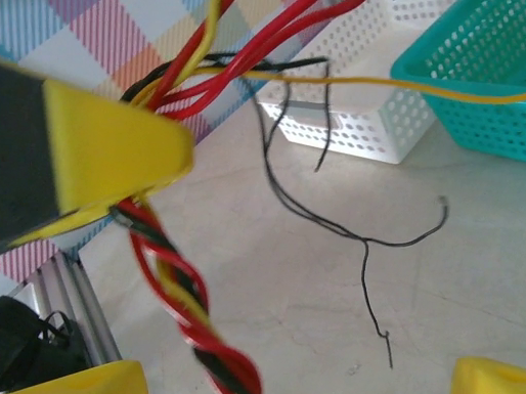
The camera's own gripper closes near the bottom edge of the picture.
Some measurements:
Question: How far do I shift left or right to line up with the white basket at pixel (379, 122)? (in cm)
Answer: right: 8.3 centimetres

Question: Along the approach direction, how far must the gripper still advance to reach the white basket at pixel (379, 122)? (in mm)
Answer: 330 millimetres

